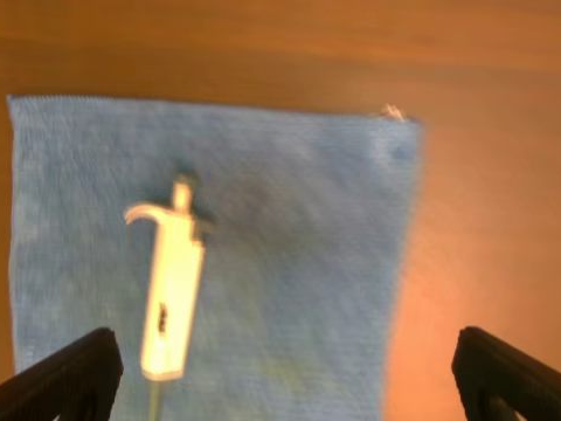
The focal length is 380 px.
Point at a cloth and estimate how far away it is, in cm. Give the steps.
Location: (297, 222)
Edges: (9, 258), (400, 258)
Span in pixels = 400 - 9 = 391 px
Physical span ≈ 29.5 cm
Distance = focal length · physical span / span in pixels = 380 · 29.5 / 391 = 28.7 cm
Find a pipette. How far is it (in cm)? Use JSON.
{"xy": [171, 297], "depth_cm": 26.6}
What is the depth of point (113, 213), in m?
0.281
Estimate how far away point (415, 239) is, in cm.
28.2
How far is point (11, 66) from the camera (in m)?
0.272
